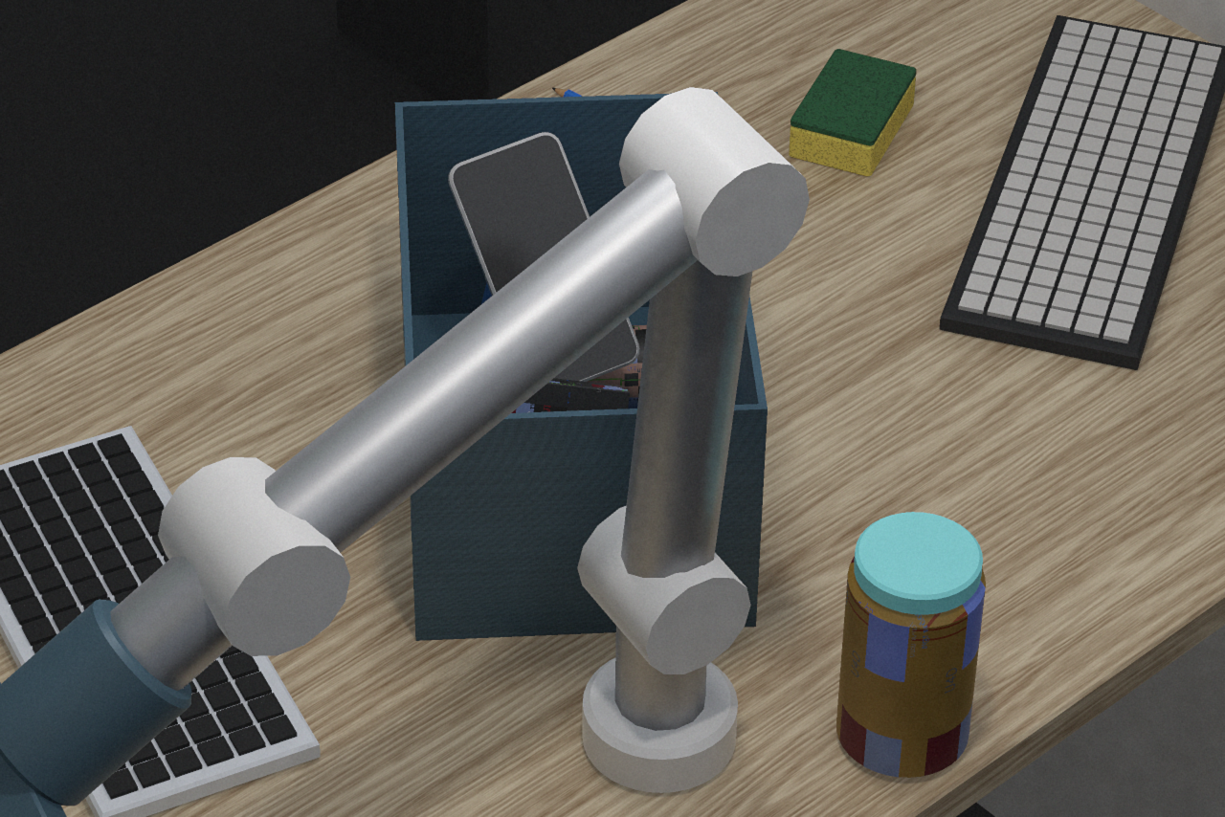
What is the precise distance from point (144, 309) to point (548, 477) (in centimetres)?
41.8

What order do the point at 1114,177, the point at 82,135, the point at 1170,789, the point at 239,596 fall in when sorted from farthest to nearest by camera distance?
the point at 82,135 > the point at 1170,789 > the point at 1114,177 > the point at 239,596

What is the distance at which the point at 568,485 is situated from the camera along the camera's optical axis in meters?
2.000

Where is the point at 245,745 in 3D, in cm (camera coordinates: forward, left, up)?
(198.4, 20.6, -18.9)

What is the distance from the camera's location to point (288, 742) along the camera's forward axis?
1.990m

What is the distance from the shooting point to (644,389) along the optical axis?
1.837 meters

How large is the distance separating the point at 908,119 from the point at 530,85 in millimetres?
266

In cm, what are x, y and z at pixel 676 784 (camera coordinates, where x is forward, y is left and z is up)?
(197.5, -3.5, -21.0)

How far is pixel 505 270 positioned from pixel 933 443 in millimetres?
301

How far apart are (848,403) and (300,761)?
0.453m

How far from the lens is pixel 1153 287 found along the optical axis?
2.306 m

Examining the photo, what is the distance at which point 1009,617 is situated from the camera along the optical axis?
82.39 inches

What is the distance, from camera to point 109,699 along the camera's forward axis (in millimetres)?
1679

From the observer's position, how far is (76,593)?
6.815 feet

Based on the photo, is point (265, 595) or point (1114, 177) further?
point (1114, 177)

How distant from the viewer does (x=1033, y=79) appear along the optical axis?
2.480 metres

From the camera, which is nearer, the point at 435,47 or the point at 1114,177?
the point at 1114,177
